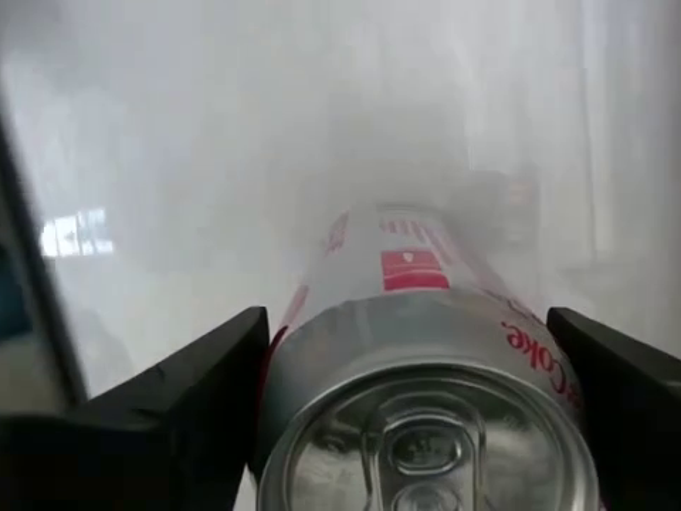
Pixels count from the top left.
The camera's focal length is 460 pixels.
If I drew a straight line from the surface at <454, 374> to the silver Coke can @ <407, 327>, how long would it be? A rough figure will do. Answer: about 1cm
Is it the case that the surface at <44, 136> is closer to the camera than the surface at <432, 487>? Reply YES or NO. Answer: NO
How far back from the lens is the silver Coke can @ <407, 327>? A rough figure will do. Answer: about 8cm
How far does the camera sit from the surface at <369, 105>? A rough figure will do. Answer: about 18cm
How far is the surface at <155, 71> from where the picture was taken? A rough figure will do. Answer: about 19cm
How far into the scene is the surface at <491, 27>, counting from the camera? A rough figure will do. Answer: about 16cm
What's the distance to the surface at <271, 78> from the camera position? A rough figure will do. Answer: about 18cm
